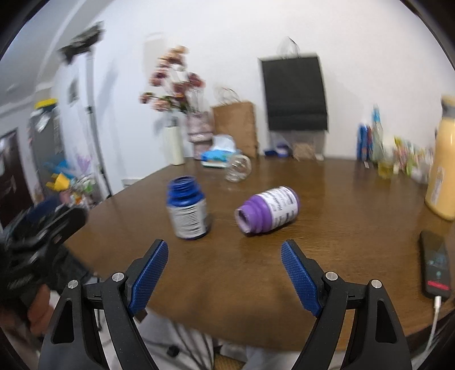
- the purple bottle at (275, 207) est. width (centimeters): 6
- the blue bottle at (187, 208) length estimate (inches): 4
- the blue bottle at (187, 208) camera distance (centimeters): 26
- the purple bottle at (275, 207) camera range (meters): 0.25
